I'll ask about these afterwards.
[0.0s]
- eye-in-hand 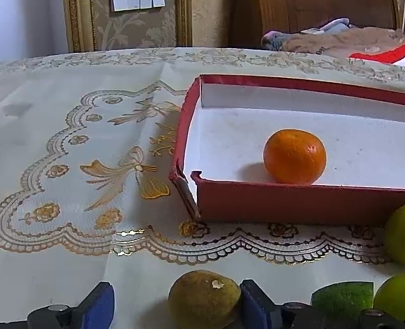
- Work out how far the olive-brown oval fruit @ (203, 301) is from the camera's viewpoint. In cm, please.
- Its depth is about 13.2cm.
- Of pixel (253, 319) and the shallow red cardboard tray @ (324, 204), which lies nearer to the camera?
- The closer one is pixel (253, 319).
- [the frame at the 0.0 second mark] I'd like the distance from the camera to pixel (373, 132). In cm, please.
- Depth: 33.5cm.
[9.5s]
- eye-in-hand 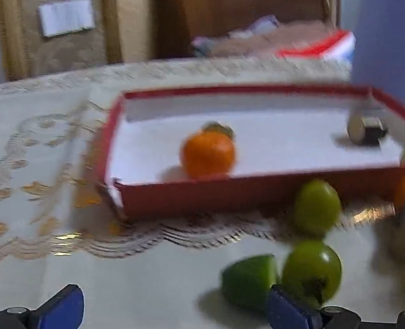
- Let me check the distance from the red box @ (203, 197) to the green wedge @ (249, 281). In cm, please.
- Somewhere around 7.6cm.
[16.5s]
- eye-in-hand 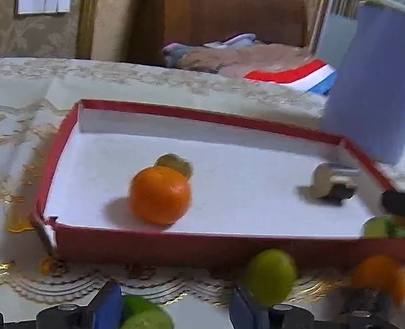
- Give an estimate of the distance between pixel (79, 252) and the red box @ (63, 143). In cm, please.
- About 12.0cm.
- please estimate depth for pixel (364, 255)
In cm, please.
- It's about 25.1cm away.
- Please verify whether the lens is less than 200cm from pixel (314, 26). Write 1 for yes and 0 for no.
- 0
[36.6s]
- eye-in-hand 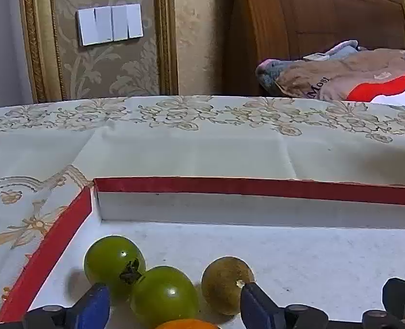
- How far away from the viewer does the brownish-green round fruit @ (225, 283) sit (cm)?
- That's 17.3cm.
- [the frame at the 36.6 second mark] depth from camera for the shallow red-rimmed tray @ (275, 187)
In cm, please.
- I'd say 24.1cm.
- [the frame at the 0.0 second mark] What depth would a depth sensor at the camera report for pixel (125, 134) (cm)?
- 31.6cm or so.
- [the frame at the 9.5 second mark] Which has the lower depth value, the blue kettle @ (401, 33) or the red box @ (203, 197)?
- The red box, I think.
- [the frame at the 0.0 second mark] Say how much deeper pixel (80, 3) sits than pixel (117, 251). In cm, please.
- 60.3cm.
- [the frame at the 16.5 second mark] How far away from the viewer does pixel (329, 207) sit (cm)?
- 33.0cm, roughly.
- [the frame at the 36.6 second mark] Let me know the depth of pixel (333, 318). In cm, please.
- 17.5cm or so.
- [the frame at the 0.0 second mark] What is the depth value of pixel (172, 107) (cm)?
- Its depth is about 36.1cm.
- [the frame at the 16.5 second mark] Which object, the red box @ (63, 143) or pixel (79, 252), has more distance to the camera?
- The red box @ (63, 143).
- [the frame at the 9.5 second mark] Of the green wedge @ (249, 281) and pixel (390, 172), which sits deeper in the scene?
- Pixel (390, 172) is the more distant one.
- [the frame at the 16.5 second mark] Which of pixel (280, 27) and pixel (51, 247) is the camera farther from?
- Pixel (280, 27), I'd say.
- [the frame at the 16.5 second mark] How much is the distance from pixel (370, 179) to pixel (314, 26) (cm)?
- My estimate is 298.9cm.
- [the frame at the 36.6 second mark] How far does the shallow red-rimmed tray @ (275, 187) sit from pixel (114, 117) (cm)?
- Approximately 28.0cm.
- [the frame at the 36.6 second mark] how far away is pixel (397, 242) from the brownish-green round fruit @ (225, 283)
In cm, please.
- Close to 14.0cm.
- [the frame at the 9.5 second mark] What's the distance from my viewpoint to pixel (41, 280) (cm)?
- About 18.9cm.
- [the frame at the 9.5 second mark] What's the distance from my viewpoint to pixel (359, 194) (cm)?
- Looks like 25.7cm.
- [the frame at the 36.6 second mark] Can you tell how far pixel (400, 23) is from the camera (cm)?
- About 199.5cm.
